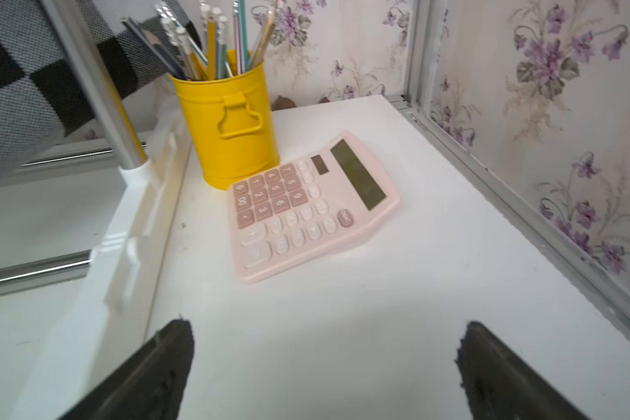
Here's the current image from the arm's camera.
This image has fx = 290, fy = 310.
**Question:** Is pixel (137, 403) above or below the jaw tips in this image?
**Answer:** below

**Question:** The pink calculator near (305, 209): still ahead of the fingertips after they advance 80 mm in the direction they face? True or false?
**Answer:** true

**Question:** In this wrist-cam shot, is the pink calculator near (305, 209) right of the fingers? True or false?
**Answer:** false

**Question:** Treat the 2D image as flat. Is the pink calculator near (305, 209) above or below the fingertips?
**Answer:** above

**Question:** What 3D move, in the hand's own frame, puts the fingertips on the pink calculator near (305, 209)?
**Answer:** left: 14 mm, down: 57 mm, forward: 153 mm

